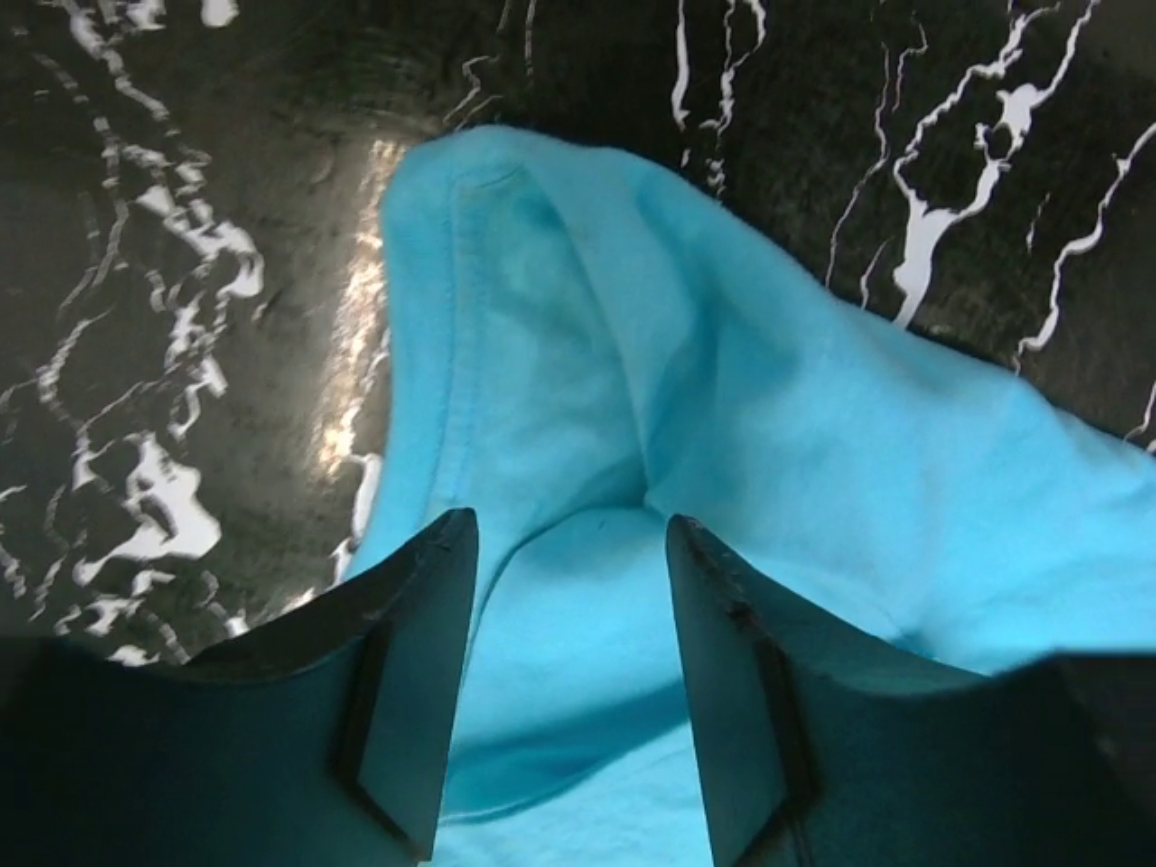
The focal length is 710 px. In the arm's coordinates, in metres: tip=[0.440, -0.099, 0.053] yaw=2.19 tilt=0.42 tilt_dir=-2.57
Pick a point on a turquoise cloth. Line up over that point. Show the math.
Turquoise cloth: at (616, 362)
Spot straight below the gripper: (569, 445)
Gap right in the image ≈ 0.012 m
Gap up in the image ≈ 0.023 m
Image right, in the arm's axes = (cos(yaw), sin(yaw)) = (cos(2.19), sin(2.19)) = (-0.580, 0.814)
Image up, in the arm's axes = (-sin(yaw), cos(yaw)) = (-0.814, -0.580)
Move = gap right × image right + gap up × image up = 0.012 × (-0.580, 0.814) + 0.023 × (-0.814, -0.580) = (-0.026, -0.004) m
New position = tip + move = (0.440, -0.099) + (-0.026, -0.004) = (0.414, -0.103) m
Distance to move = √((-0.026)² + (-0.004)²) = 0.026 m
Lined up to begin with (within 0.02 m)? 0.026 ≥ 0.02, so no
